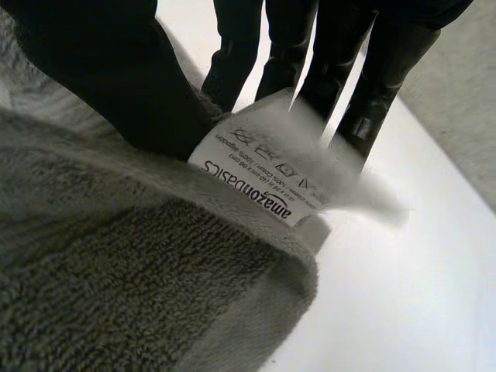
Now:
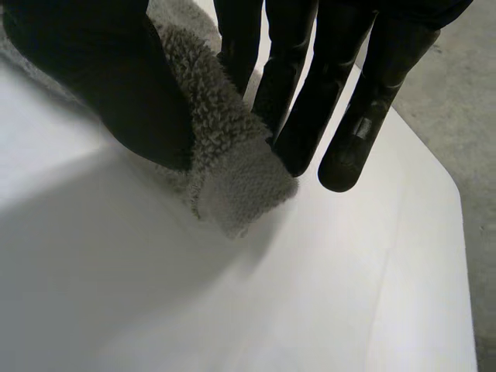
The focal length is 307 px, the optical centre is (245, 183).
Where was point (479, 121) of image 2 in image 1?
out of view
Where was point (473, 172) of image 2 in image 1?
out of view
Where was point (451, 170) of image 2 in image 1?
out of view
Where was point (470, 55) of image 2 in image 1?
out of view
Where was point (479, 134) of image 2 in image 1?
out of view
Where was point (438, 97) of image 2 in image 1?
out of view
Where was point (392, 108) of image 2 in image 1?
[454, 167]
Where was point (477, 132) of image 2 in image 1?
out of view
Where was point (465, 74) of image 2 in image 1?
out of view
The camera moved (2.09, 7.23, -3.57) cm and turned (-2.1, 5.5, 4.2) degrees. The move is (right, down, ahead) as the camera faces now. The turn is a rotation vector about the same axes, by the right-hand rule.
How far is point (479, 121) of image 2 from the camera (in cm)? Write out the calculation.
Match in image 1: out of view, so can't triangulate
Depth ≈ 52.2 cm
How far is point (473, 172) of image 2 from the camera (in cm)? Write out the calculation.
Match in image 1: out of view, so can't triangulate
Depth ≈ 55.8 cm
